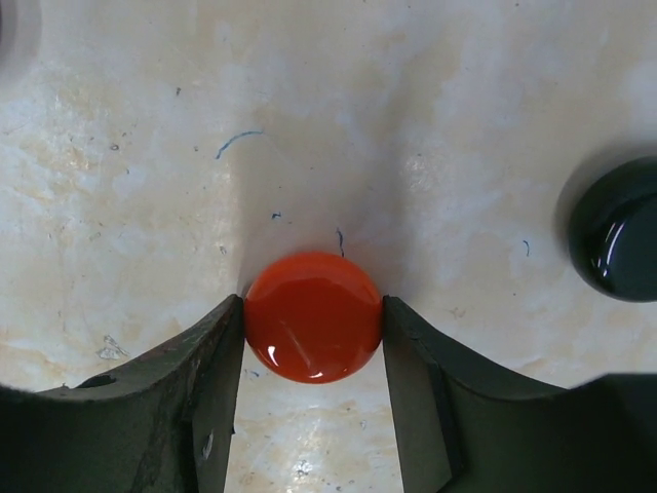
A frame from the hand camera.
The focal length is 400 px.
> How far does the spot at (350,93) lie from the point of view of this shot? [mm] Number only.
125
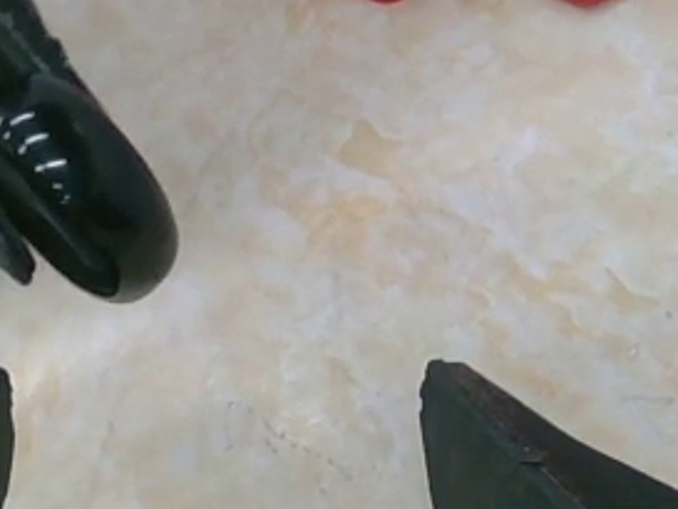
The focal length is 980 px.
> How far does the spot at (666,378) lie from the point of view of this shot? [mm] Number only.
412
